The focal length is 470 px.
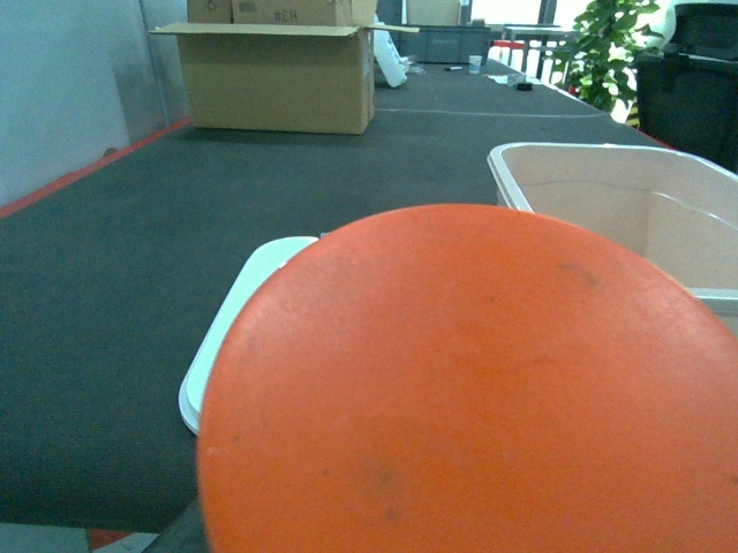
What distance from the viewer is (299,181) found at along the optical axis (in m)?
0.88

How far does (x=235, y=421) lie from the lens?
2.50 inches

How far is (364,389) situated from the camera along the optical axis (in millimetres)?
64

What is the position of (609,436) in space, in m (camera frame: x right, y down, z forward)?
(0.031, 0.020, 0.061)

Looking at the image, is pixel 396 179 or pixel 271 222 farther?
pixel 396 179

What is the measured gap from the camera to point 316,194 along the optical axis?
826 mm

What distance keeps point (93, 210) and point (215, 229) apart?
0.739ft

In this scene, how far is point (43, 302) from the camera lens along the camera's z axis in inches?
20.28

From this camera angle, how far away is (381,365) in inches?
2.61

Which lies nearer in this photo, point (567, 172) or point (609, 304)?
point (609, 304)

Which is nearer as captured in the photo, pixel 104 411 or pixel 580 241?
pixel 580 241

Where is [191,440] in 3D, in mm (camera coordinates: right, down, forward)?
(-142, 119, 359)

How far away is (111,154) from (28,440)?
2.708 feet

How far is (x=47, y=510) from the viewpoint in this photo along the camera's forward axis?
33.3cm

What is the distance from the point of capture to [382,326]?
0.07 meters

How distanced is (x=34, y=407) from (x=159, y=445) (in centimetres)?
12.1

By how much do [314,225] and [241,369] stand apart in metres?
0.66
